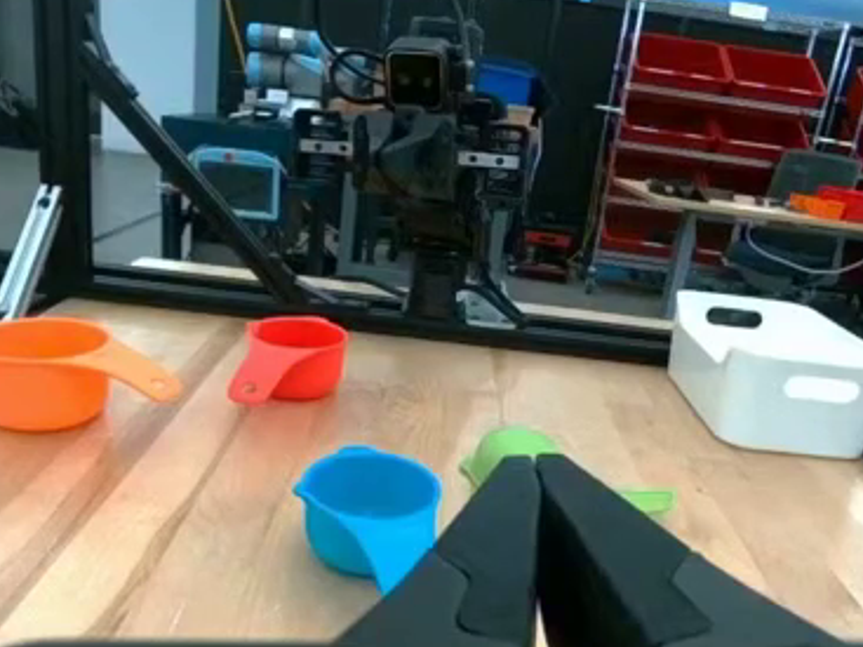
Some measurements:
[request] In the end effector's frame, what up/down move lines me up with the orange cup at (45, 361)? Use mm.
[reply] Shift 108 mm down.
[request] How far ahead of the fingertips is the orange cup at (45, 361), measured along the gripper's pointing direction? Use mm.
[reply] 329 mm.
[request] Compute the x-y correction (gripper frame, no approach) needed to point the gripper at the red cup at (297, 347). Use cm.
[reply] The gripper should go 12.3 cm left and 12.9 cm down.
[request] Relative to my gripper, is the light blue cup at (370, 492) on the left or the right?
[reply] I'd say left.
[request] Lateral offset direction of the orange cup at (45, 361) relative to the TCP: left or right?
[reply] Easy: left.
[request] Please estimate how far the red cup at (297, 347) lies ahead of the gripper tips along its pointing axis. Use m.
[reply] The red cup at (297, 347) is 0.413 m ahead.
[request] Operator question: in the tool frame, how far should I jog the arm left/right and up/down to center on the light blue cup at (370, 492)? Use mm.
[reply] It's 57 mm left and 163 mm down.
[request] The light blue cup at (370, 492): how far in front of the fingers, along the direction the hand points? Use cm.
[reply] Still 27.1 cm.
